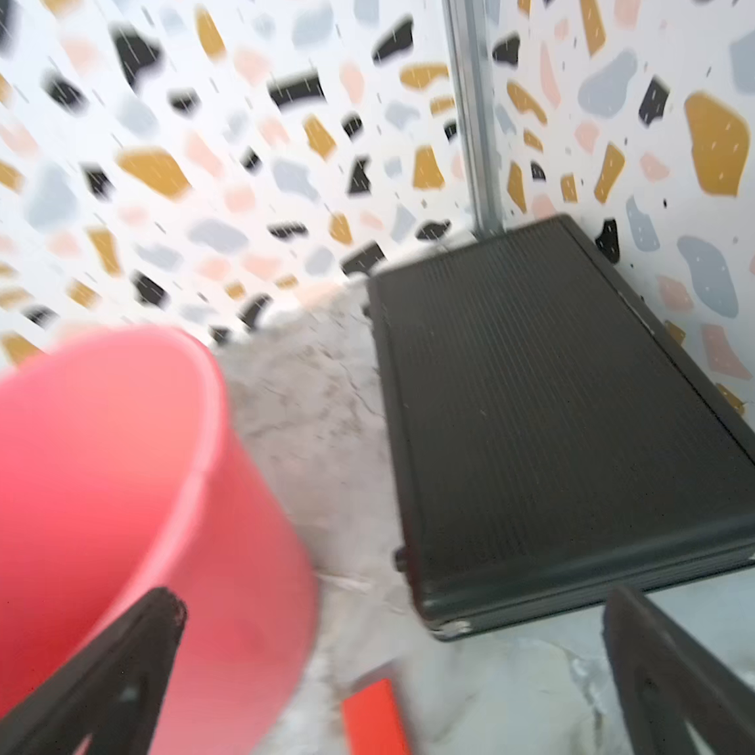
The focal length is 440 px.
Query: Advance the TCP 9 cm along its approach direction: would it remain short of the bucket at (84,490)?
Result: Yes.
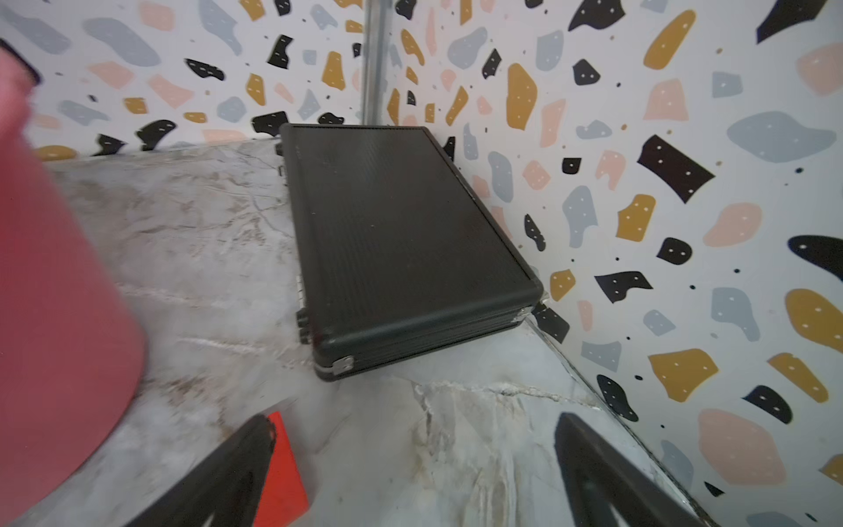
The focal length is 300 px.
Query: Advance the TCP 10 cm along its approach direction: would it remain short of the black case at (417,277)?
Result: Yes.
